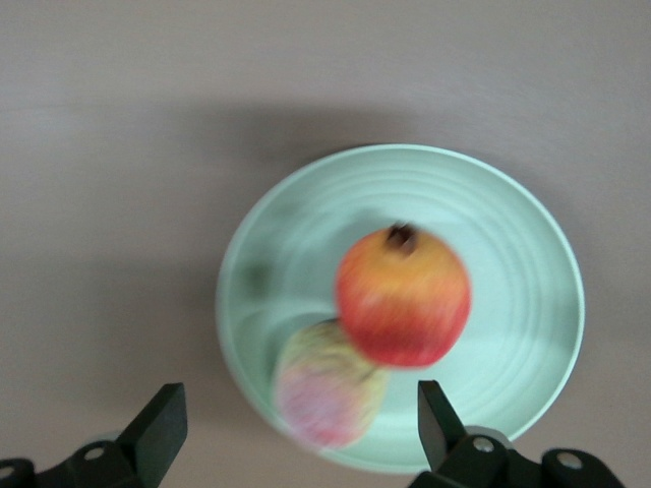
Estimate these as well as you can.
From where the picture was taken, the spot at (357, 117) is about 24.3 cm away.
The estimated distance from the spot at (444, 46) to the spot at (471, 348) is 19.4 cm.
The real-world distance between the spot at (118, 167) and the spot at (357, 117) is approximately 16.9 cm.
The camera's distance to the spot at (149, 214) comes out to 27.8 cm.
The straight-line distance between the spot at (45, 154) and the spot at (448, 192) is 27.9 cm.
